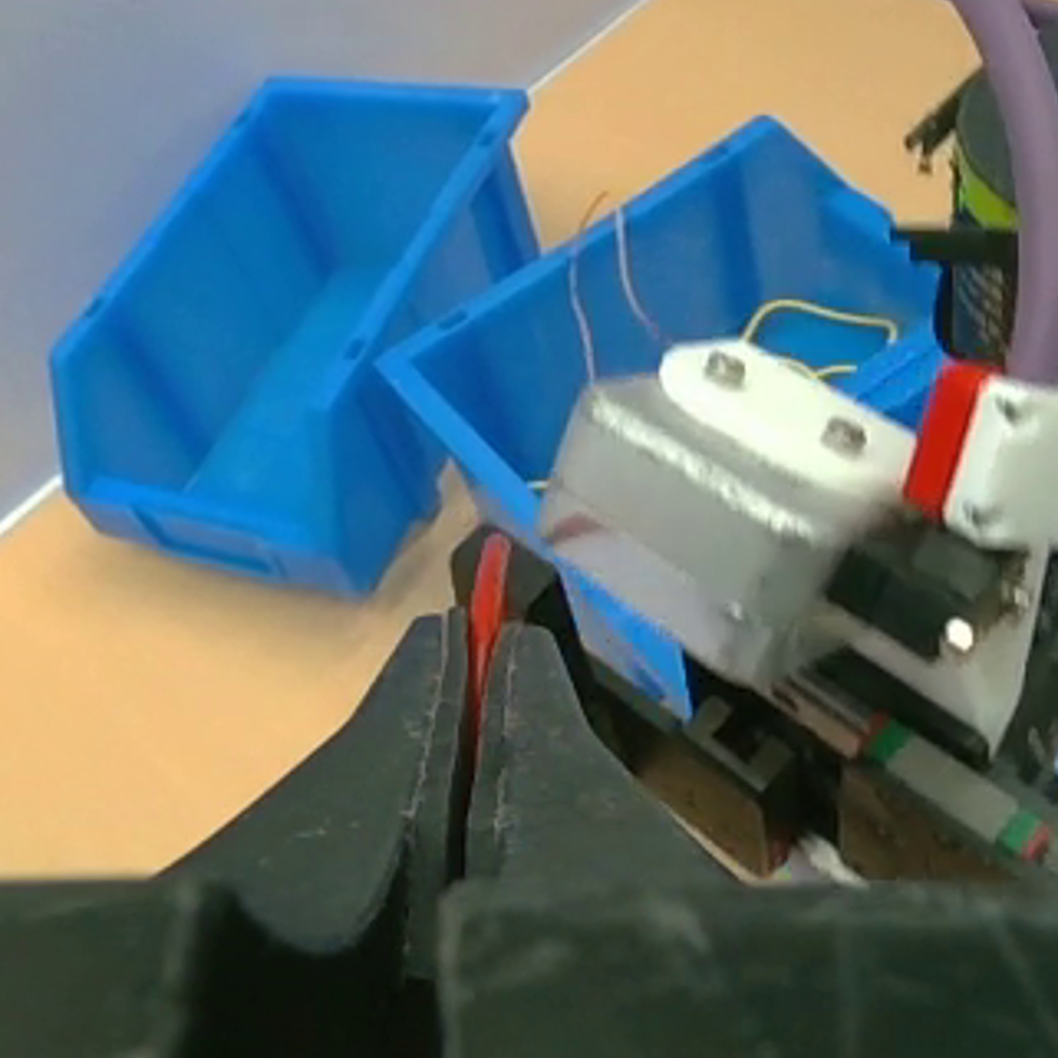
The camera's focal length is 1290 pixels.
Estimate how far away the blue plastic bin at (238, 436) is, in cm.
63.0
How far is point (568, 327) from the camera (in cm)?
55.1
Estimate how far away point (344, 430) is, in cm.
51.9
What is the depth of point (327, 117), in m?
0.652
